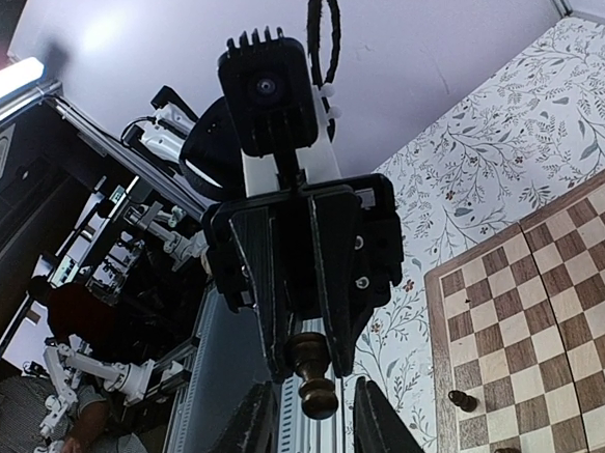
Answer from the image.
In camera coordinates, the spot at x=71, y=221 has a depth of 357.5cm.
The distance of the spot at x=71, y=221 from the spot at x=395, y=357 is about 425.4cm.
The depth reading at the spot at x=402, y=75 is 69.6cm.
